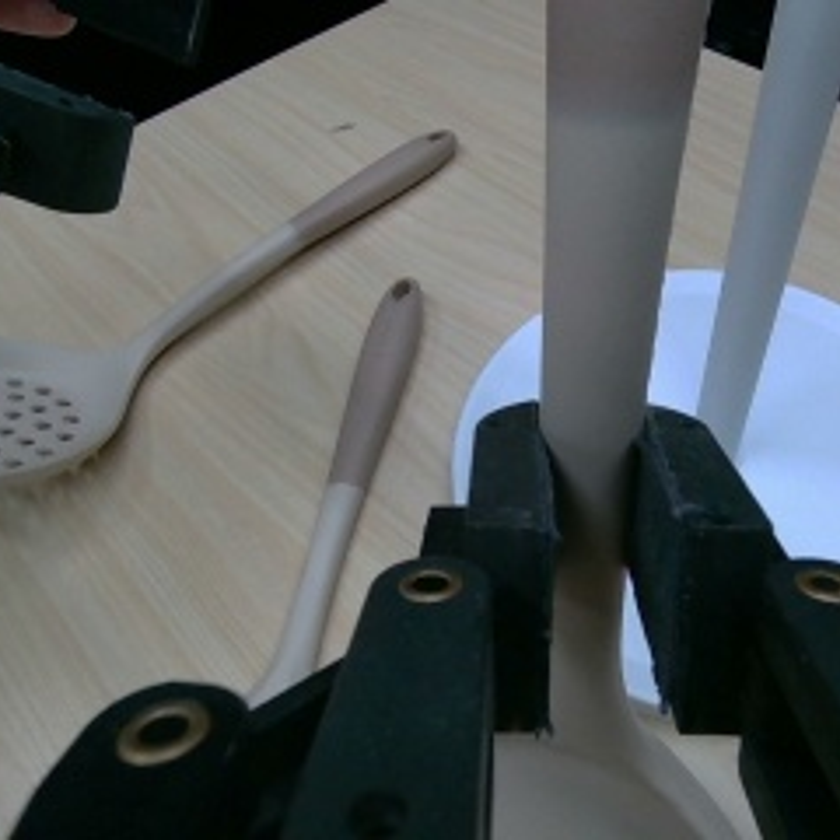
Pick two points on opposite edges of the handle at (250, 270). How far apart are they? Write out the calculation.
Real size: about 21.5 cm
Edges: (128, 353), (453, 134)
Size in the image = sqrt((453 - 128)^2 + (353 - 134)^2) = 392 px
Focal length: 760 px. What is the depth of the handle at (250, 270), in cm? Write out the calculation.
Depth = focal length * real size / size in the image = 760 * 21.5 / 392 = 41.7 cm
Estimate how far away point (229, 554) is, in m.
0.303
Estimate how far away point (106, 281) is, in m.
0.404
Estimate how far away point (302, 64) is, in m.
0.527
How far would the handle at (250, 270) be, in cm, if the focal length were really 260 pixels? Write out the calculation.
Depth = focal length * real size / size in the image = 260 * 21.5 / 392 = 14.3 cm
